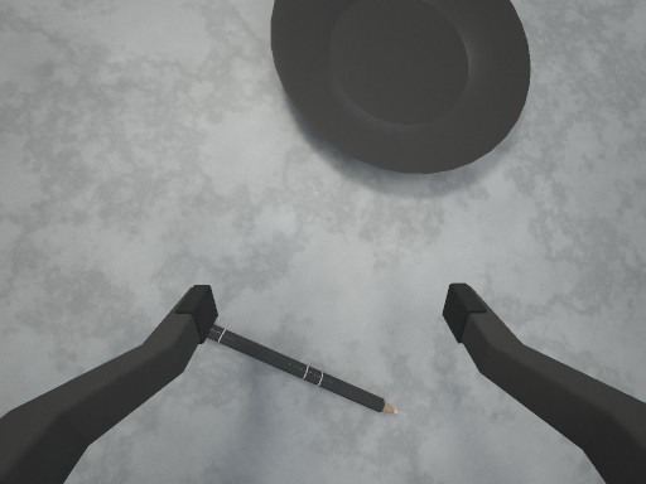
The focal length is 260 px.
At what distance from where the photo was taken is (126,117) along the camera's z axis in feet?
0.528

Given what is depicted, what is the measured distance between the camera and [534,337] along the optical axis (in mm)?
174

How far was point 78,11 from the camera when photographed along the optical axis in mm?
165

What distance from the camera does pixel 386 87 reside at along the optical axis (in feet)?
0.588

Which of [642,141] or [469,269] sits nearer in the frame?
[469,269]

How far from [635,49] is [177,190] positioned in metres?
0.369

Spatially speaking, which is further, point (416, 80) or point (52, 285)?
point (416, 80)

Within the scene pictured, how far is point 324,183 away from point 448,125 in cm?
9.3

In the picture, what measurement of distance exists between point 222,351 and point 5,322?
0.114 meters

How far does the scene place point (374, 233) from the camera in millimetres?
170

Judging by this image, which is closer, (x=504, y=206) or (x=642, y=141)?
(x=504, y=206)

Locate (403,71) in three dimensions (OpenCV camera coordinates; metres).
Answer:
(0.055, -0.118, 0.182)

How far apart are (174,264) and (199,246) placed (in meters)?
0.017

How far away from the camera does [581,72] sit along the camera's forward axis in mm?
205

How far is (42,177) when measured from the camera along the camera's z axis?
151mm

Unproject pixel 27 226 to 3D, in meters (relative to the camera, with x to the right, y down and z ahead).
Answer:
(-0.165, -0.009, 0.147)

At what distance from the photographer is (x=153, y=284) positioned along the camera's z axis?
151 mm
